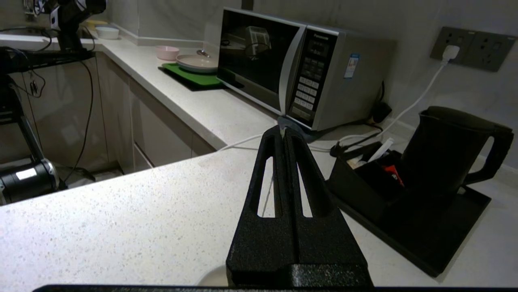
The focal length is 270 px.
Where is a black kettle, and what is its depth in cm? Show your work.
Pixel: (452, 134)
Opposite edges: (410, 139), (497, 169)
Size in pixels = √((497 − 410)² + (169 − 139)²) = 92 px
Actual size ≈ 18.3 cm
Depth = focal length × actual size ÷ size in pixels = 270 × 18.3 ÷ 92 = 53.7 cm
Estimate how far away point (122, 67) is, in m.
1.158
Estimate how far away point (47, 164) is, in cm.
99.0
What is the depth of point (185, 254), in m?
0.364
